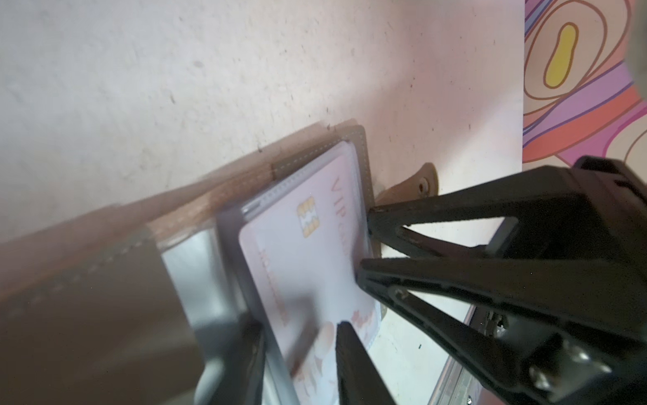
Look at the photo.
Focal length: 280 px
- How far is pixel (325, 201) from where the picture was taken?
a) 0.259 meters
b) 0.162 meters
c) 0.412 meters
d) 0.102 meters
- d
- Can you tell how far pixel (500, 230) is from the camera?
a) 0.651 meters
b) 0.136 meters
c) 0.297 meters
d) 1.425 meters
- b
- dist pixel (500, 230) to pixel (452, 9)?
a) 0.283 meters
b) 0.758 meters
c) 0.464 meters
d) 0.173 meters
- d
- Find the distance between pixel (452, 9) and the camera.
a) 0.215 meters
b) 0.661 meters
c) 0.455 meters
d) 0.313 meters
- a
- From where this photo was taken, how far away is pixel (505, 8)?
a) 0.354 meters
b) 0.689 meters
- a
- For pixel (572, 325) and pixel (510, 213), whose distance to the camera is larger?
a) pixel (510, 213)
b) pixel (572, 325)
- a
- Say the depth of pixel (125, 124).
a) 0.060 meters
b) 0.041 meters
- a
